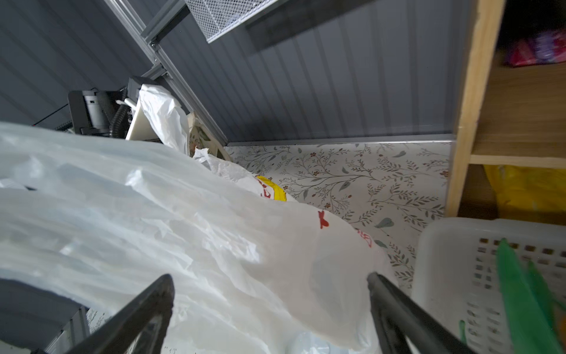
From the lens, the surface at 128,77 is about 0.688 m away.
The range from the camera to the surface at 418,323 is 0.065 m.
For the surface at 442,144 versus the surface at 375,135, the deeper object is the surface at 375,135.
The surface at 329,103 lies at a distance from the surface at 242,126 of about 0.402 m.
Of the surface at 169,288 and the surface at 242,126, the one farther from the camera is the surface at 242,126.
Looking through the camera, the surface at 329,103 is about 0.538 m away.
